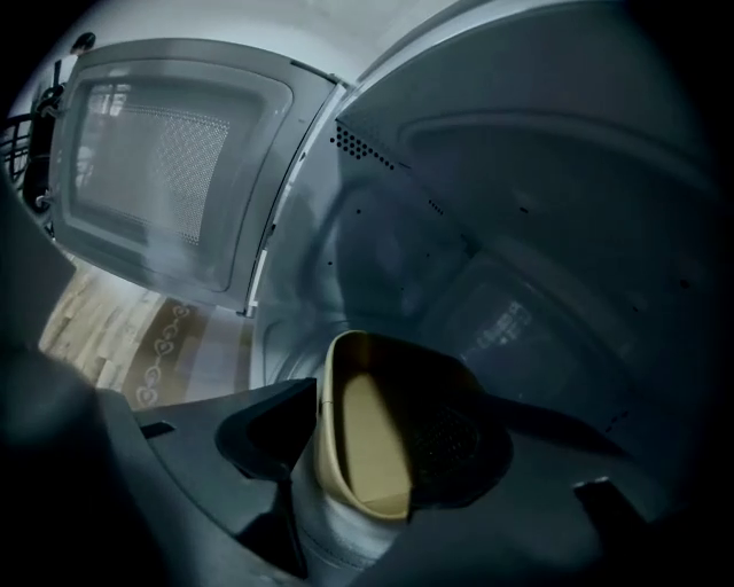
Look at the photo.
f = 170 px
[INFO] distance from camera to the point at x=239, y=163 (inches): 4.0
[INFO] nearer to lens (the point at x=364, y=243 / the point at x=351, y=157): point at x=351, y=157
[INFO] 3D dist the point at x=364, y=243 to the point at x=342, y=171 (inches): 3.5
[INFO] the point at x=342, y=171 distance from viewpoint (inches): 4.9
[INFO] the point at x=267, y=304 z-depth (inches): 6.9
